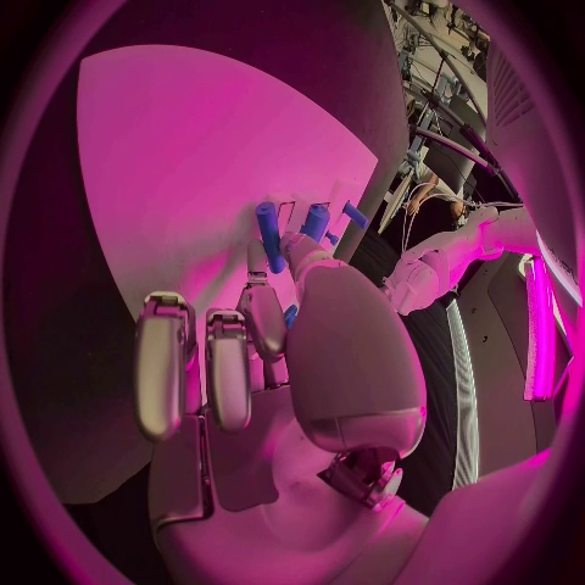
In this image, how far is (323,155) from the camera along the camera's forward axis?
138 millimetres

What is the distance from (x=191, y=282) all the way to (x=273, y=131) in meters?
0.100

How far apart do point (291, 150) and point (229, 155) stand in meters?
0.053

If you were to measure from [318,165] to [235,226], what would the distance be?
95mm

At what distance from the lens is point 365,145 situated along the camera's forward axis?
0.620 ft

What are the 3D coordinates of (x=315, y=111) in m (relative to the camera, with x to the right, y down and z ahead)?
(0.021, -0.113, 0.098)

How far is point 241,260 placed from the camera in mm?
139

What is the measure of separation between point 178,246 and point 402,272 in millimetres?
400

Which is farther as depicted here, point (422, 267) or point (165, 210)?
point (422, 267)

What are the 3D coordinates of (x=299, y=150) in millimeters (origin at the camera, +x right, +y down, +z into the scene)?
(9, -90, 113)

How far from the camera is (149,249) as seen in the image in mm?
69

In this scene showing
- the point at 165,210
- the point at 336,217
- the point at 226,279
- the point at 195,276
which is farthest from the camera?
the point at 336,217

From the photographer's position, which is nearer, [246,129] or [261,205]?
[246,129]

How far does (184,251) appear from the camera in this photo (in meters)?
0.089

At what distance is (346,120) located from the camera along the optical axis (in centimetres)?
12.9

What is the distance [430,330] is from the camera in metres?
1.513

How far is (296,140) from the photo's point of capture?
105 millimetres

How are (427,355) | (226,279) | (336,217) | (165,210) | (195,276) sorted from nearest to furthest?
(165,210) < (195,276) < (226,279) < (336,217) < (427,355)

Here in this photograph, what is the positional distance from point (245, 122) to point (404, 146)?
22.99 inches

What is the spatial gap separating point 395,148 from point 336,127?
13.55 inches

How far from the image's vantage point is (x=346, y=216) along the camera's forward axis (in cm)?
28.6

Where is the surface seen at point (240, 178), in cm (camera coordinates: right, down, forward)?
(-3.0, -5.7, 9.2)

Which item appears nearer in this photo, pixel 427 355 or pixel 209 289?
pixel 209 289
